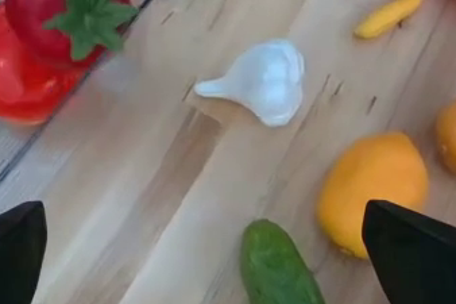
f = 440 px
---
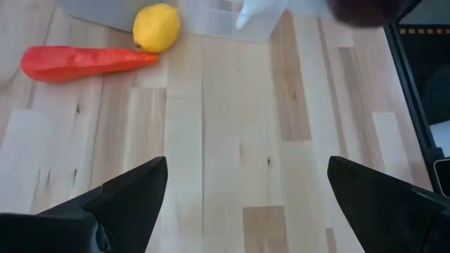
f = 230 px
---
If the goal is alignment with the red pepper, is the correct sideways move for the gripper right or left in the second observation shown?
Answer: left
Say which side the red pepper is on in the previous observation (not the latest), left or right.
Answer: left
